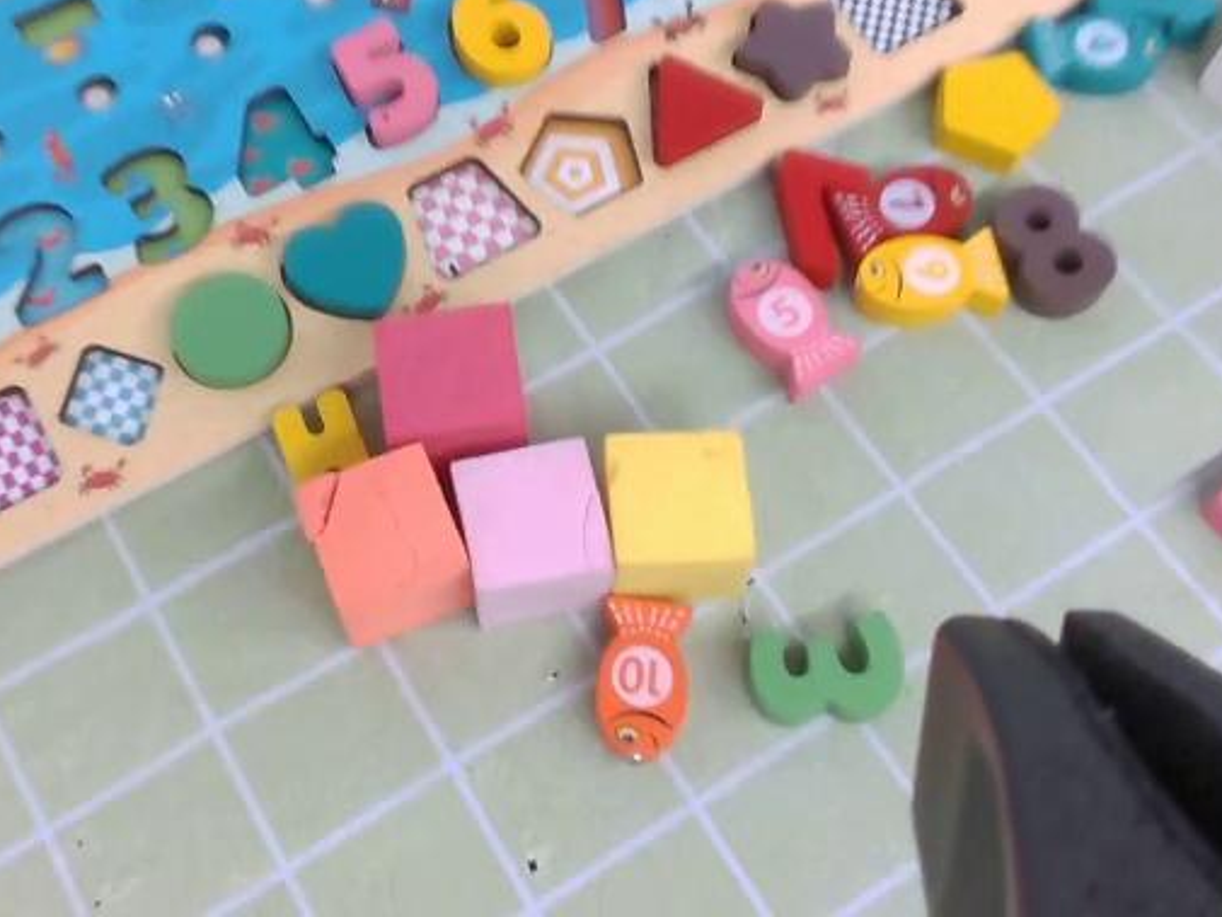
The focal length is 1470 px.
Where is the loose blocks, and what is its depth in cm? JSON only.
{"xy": [678, 514], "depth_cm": 37.6}
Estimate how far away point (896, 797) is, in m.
0.378
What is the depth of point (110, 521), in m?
0.421
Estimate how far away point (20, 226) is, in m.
0.465
